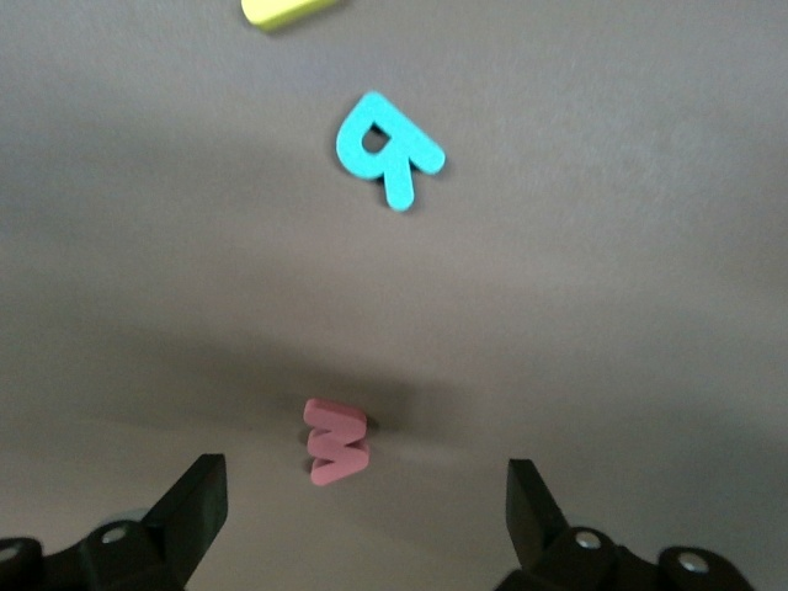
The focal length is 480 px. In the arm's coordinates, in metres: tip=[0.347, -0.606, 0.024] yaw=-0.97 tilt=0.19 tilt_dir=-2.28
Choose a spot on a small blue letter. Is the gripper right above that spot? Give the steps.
Small blue letter: pixel (409, 147)
Where the gripper would land: (368, 438)
Error right in the picture ≈ 0.018 m
Error up in the picture ≈ 0.110 m
Picture right, in the arm's axes = (cos(yaw), sin(yaw)) = (cos(-0.97), sin(-0.97)) = (0.565, -0.825)
Picture up, in the arm's axes = (-sin(yaw), cos(yaw)) = (0.825, 0.565)
Move = error right × picture right + error up × picture up = 0.018 × (0.565, -0.825) + 0.110 × (0.825, 0.565) = (0.101, 0.047) m
Target = tip + move = (0.347, -0.606) + (0.101, 0.047) = (0.448, -0.559) m
Length of the move = √(0.101² + 0.047²) = 0.111 m
Lined up (within 0.02 m)? 0.111 ≥ 0.02, so no
